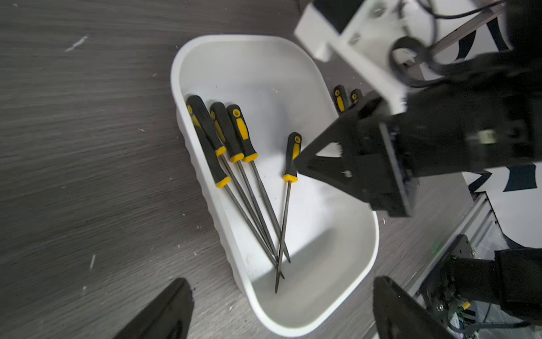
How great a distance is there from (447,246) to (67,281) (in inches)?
22.59

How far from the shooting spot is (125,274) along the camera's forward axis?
7.01 inches

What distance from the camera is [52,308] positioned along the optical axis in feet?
0.511

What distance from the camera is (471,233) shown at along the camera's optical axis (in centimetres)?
48.8

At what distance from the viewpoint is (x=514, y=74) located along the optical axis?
0.099 metres

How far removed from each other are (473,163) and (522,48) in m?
0.055

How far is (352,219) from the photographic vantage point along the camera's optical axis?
0.259 m

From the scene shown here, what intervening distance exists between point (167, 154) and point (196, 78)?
76mm

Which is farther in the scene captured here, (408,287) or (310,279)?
(408,287)

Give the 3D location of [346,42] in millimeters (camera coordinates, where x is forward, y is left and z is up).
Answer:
(140, -50, 78)

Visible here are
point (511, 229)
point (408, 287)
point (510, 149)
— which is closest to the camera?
point (510, 149)

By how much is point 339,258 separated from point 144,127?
0.240m

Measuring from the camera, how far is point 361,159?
0.464 ft

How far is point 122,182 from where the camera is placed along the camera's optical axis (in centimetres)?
19.0

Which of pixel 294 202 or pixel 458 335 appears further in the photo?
pixel 458 335

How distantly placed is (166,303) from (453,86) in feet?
0.543

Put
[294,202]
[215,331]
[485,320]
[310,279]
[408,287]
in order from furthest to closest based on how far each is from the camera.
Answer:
[485,320], [408,287], [294,202], [310,279], [215,331]

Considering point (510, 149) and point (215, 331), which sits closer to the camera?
point (510, 149)

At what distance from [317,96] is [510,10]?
0.172m

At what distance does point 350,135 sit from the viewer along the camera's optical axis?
14.8 cm

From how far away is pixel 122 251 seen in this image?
7.09 inches

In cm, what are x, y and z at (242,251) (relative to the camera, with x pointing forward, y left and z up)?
(22.3, 2.8, -7.8)

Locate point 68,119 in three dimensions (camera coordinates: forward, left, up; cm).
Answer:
(18.2, 16.4, 3.8)
